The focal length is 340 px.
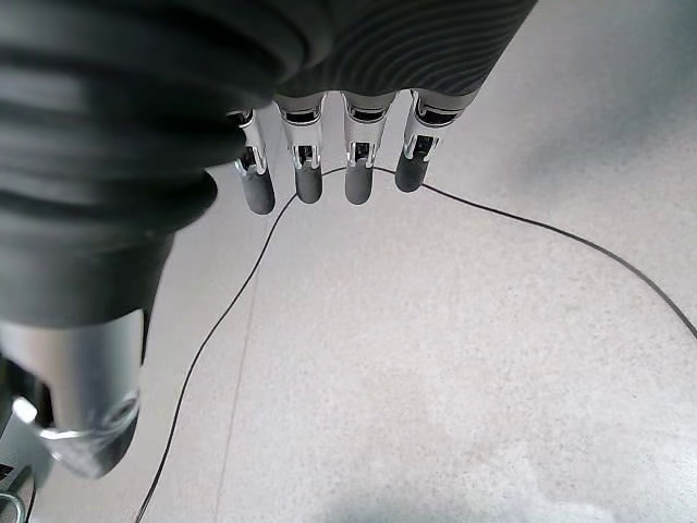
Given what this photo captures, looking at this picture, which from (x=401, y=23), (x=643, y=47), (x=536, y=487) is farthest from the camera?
(x=643, y=47)

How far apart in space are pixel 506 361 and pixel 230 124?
42.8cm

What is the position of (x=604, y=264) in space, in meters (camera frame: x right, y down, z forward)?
(0.322, -0.016, 0.404)

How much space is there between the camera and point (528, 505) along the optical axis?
337 millimetres

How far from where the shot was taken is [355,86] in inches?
3.50

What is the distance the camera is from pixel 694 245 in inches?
14.46

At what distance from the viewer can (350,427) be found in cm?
45.9

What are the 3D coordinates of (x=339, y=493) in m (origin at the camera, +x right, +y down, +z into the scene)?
(0.010, 0.267, 0.428)

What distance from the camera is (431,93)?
0.10 m

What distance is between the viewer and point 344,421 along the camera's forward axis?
46.6cm

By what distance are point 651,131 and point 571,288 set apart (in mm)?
249

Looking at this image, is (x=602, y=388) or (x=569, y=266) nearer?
(x=602, y=388)

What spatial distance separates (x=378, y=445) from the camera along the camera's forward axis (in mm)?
430

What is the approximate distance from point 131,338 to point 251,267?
0.69 m

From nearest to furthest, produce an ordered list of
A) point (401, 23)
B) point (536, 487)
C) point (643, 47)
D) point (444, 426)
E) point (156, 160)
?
point (156, 160)
point (401, 23)
point (536, 487)
point (444, 426)
point (643, 47)

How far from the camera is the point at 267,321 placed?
2.083 feet

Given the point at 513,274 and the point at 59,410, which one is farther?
the point at 513,274

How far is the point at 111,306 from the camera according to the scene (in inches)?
2.13

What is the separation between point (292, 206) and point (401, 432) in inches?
20.42

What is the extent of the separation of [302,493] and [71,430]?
1.532 ft

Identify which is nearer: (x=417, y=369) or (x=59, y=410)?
(x=59, y=410)

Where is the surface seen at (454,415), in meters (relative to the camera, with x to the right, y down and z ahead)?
(0.145, 0.162, 0.404)

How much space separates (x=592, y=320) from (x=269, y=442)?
0.45m
